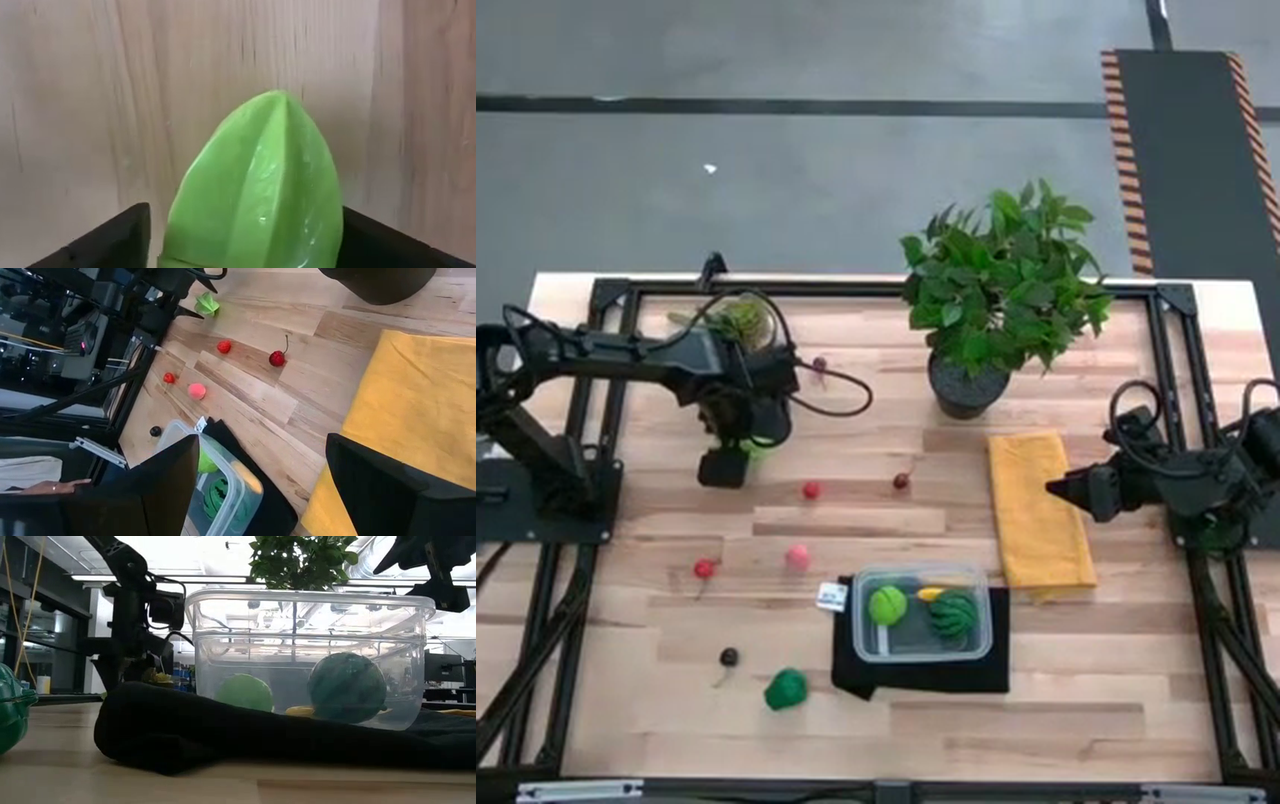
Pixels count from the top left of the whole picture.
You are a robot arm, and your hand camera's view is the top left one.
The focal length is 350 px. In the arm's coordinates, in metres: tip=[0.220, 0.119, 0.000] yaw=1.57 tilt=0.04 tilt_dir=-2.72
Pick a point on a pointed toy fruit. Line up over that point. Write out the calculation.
Pointed toy fruit: pixel (253, 217)
Where the gripper would land: (244, 221)
Gap right in the picture ≈ 0.000 m
Gap up in the picture ≈ 0.013 m
Picture right, in the arm's axes = (cos(yaw), sin(yaw)) = (cos(1.57), sin(1.57)) = (0.001, 1.000)
Picture up, in the arm's axes = (-sin(yaw), cos(yaw)) = (-1.000, 0.001)
Move = gap right · picture right + gap up · picture up = 0.000 · (0.001, 1.000) + 0.013 · (-1.000, 0.001) = (-0.013, 0.000) m
Target = tip + move = (0.220, 0.119) + (-0.013, 0.000) = (0.207, 0.119) m
Distance to move = √((-0.013)² + 0.000²) = 0.013 m
Lined up before the move (within 0.02 m)? 0.013 < 0.02, so yes
